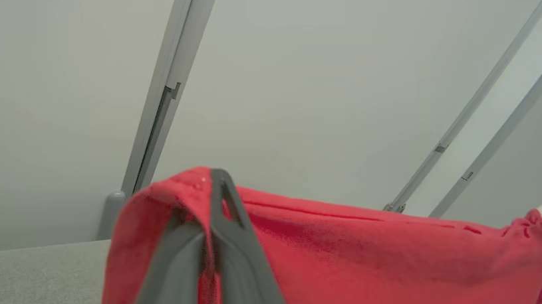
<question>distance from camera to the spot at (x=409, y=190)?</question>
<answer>1403 mm</answer>
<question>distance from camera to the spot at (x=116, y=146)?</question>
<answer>589 mm</answer>
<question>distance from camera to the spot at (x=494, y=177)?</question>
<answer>1283 mm</answer>
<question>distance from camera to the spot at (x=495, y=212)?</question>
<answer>1278 mm</answer>
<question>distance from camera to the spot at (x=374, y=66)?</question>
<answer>872 mm</answer>
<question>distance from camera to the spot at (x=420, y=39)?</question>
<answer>918 mm</answer>
